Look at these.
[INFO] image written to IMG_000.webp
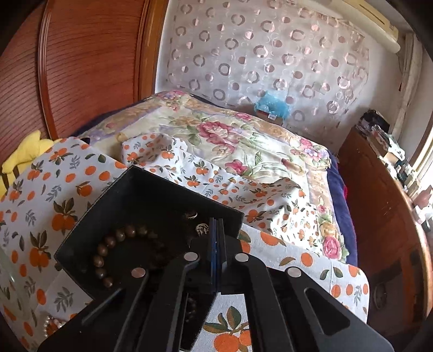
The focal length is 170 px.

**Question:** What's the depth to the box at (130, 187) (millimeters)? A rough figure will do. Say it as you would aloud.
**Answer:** One hundred sixty-four millimetres

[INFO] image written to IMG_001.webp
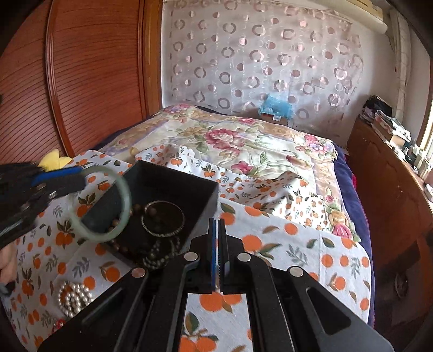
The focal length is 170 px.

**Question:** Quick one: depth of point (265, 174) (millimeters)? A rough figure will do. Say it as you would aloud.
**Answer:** Seven hundred fifty-six millimetres

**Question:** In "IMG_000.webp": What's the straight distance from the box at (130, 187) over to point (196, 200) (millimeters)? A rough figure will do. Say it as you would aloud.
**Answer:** Seventy-seven millimetres

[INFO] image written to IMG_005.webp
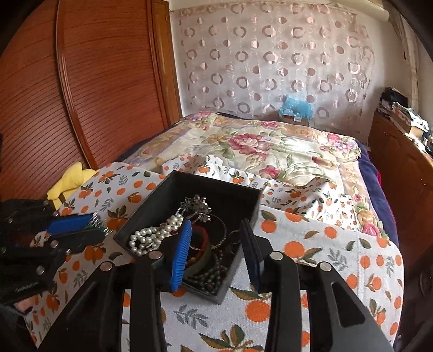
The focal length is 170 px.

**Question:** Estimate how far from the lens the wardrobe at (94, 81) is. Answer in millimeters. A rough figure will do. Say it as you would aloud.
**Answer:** Six hundred millimetres

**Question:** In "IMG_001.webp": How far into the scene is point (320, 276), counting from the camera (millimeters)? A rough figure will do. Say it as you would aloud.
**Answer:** One hundred sixty millimetres

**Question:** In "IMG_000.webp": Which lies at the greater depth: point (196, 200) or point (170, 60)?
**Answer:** Point (170, 60)

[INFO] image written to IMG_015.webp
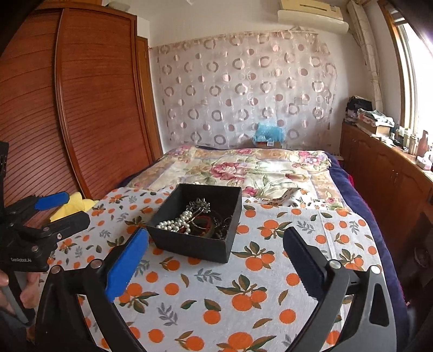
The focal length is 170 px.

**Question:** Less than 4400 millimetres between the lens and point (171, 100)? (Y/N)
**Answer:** Y

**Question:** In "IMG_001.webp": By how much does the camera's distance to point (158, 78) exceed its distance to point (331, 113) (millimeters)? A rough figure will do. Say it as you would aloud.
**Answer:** Three hundred eighty-nine millimetres

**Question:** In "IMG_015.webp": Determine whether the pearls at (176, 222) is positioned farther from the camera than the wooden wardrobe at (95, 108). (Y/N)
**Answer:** N

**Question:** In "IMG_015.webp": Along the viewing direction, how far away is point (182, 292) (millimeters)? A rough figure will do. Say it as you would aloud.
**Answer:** One hundred ninety-one millimetres

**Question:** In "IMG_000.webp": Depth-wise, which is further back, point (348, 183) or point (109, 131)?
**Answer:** Point (348, 183)

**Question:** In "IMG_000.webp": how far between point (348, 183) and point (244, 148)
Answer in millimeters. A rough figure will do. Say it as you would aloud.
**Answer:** One thousand two hundred eighty-six millimetres

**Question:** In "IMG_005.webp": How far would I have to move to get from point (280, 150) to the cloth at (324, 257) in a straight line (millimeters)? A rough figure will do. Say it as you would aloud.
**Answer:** Eight hundred twenty-two millimetres

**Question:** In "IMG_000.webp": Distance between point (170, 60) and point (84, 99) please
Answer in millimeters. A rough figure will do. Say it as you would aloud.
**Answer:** One thousand four hundred forty-nine millimetres

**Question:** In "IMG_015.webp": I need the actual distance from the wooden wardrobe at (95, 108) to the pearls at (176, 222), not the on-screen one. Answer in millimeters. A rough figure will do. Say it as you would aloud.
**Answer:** Nine hundred ninety-five millimetres

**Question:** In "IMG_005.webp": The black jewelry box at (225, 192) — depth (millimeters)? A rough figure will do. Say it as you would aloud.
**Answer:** Two hundred five millimetres

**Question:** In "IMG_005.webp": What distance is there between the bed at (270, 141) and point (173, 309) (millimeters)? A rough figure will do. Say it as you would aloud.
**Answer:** One thousand twenty millimetres

